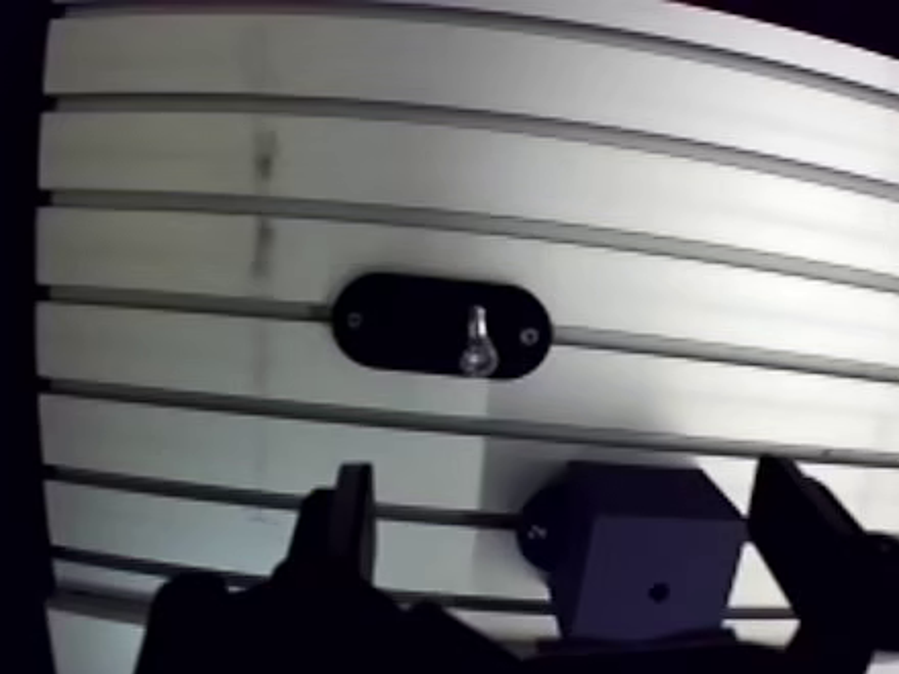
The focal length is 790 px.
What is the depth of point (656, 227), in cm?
36.5
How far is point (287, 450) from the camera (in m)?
0.394
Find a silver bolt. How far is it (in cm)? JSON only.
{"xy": [475, 340], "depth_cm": 35.1}
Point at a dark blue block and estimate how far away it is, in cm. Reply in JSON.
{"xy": [640, 562], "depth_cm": 33.2}
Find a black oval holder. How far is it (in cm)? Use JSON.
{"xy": [385, 323], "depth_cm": 36.6}
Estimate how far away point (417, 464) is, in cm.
39.5
